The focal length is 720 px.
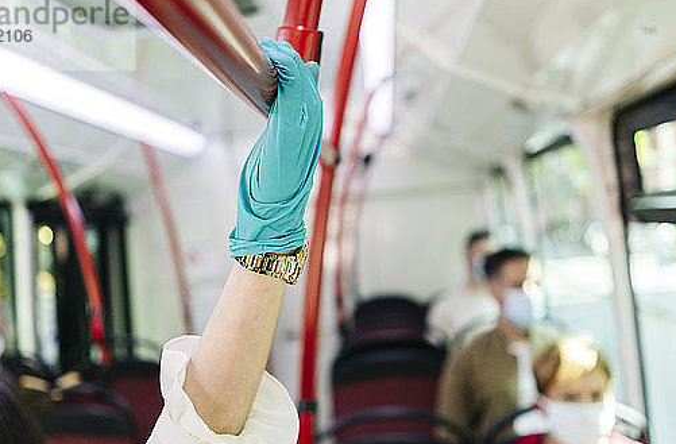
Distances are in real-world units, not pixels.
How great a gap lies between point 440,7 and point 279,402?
1381mm

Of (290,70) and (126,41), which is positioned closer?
(290,70)

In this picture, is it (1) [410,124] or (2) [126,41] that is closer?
(2) [126,41]

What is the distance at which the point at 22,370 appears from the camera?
11.7 ft

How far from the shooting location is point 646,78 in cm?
208

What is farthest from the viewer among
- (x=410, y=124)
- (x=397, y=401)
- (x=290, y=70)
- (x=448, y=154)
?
(x=448, y=154)

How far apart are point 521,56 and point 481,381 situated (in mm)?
1582

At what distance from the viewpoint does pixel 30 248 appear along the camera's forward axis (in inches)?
164

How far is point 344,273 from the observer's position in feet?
25.1

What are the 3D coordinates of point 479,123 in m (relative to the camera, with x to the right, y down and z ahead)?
(0.80, -0.56, 4.09)

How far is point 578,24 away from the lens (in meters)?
1.87

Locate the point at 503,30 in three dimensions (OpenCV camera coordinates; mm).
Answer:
(471, -543, 2058)

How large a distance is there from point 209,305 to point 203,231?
5.94 ft

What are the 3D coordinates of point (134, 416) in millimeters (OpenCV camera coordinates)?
(-698, 665, 2452)

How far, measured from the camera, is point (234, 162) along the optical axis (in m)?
1.77

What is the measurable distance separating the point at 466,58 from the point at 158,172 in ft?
6.57

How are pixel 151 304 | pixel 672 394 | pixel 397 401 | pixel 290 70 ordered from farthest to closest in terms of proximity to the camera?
pixel 397 401 > pixel 151 304 > pixel 672 394 > pixel 290 70

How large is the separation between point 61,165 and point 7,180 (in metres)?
0.31

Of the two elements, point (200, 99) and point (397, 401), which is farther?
point (397, 401)

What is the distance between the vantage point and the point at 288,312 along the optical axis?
6.12 metres

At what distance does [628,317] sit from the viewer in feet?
9.05

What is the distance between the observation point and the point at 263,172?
0.79m

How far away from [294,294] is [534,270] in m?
2.89
